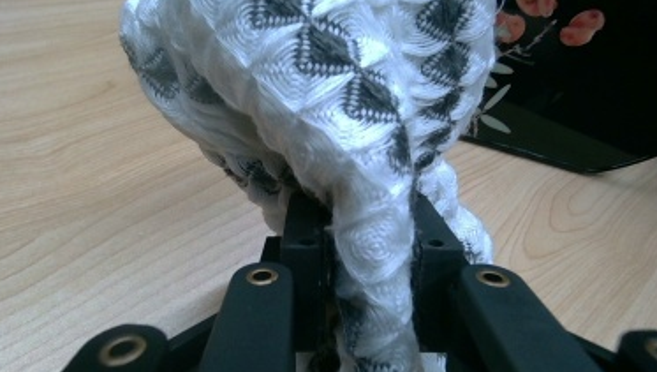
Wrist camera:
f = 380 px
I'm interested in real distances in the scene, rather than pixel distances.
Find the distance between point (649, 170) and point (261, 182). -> 287 millimeters
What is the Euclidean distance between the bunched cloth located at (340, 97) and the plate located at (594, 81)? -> 202 millimeters
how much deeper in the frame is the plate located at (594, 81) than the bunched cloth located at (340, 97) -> 140 millimeters
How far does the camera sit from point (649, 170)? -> 264 millimeters
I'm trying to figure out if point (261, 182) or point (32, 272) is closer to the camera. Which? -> point (261, 182)
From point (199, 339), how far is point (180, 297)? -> 88 millimeters
